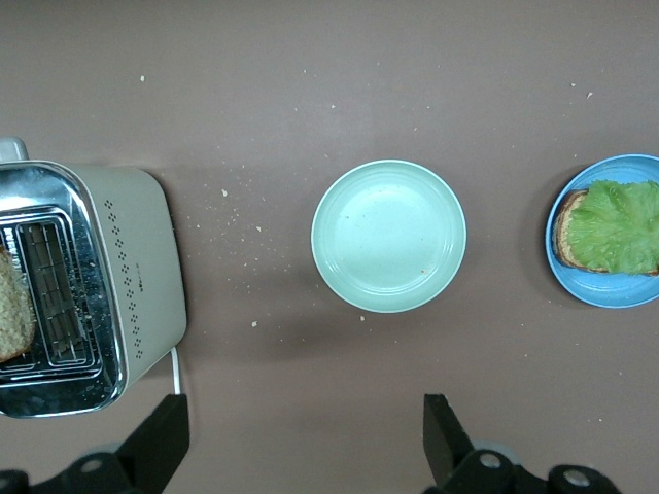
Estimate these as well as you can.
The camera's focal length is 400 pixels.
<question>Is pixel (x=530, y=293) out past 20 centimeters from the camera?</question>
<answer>yes</answer>
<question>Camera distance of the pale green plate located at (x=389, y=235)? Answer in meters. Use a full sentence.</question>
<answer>The pale green plate located at (x=389, y=235) lies at roughly 0.532 meters from the camera.</answer>
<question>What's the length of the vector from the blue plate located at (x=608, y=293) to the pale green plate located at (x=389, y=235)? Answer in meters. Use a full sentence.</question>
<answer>The distance of the blue plate located at (x=608, y=293) from the pale green plate located at (x=389, y=235) is about 0.306 meters.</answer>
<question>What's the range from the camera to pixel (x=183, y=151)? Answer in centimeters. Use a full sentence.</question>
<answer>Seen from the camera, pixel (x=183, y=151) lies at a depth of 52.7 centimeters.</answer>
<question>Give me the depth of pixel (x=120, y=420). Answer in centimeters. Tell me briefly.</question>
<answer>Pixel (x=120, y=420) sits 59.4 centimeters from the camera.</answer>
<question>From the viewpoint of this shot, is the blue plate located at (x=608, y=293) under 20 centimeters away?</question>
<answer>no</answer>
